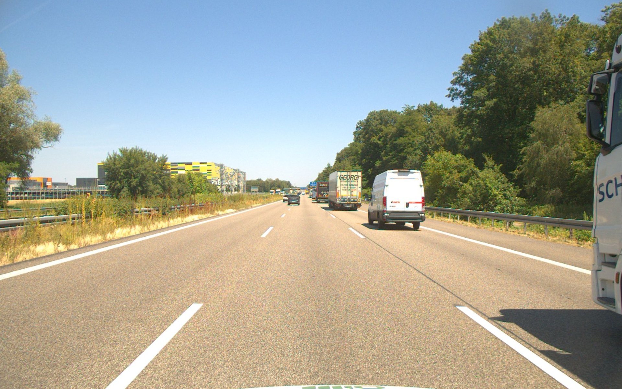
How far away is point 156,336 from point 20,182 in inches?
2554

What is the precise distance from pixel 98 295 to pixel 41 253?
6.10m

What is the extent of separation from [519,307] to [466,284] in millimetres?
1903

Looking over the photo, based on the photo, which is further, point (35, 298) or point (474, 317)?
point (35, 298)

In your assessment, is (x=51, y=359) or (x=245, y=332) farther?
(x=245, y=332)

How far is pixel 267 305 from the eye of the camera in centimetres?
747

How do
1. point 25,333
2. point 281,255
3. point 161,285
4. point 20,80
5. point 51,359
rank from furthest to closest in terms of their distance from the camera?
point 20,80 > point 281,255 > point 161,285 > point 25,333 > point 51,359

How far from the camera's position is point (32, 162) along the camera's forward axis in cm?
5850

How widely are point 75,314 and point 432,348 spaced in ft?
15.0

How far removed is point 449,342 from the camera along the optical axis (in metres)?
5.74

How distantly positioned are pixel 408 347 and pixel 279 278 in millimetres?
4707

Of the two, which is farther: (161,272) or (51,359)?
(161,272)

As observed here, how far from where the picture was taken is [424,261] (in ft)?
41.3

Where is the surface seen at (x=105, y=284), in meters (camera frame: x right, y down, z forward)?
(-3.68, 1.55, 9.11)

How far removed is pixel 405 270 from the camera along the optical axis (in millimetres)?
11123

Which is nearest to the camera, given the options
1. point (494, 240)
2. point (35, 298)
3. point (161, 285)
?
point (35, 298)

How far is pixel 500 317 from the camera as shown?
6.79m

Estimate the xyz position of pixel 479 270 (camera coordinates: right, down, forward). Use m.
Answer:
(3.49, 1.61, 11.18)

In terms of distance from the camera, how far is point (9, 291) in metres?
8.34

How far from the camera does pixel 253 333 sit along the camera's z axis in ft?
19.5

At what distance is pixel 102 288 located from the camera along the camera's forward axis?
338 inches

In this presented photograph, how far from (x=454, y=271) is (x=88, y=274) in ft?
24.3

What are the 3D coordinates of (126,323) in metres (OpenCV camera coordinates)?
(-2.32, 1.54, 6.41)
